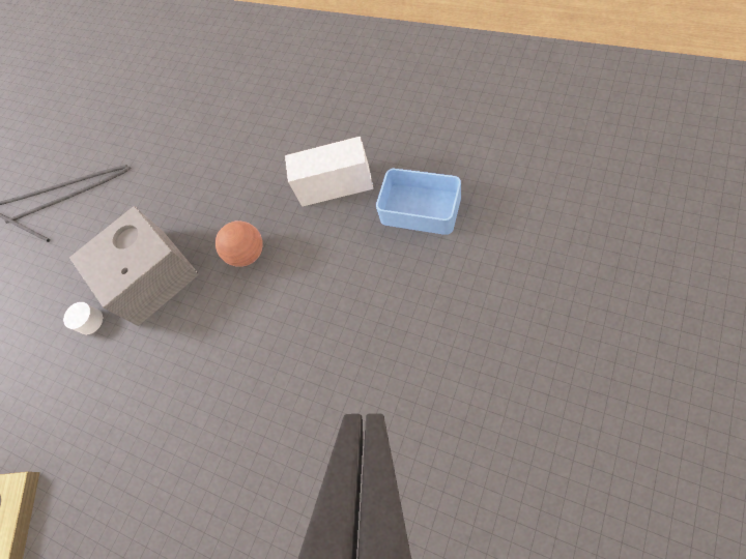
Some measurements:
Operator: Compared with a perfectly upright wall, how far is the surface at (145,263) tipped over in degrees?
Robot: Roughly 89°
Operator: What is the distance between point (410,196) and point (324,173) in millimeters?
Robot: Roughly 80 mm
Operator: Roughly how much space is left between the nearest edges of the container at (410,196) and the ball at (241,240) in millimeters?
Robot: Roughly 104 mm
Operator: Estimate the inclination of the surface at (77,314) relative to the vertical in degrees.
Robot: Roughly 90°
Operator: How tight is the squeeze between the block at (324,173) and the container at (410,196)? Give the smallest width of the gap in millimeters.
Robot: Roughly 15 mm
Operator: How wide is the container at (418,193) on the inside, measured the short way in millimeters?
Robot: Roughly 41 mm
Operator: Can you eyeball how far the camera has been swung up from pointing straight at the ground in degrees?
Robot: Roughly 26°
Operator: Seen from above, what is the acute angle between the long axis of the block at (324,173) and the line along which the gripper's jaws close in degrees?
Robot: Roughly 10°
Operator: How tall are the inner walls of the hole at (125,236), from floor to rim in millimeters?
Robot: Roughly 5 mm
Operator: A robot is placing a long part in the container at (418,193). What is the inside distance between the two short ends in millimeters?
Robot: Roughly 63 mm
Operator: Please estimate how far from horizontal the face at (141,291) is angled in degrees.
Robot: Roughly 90°
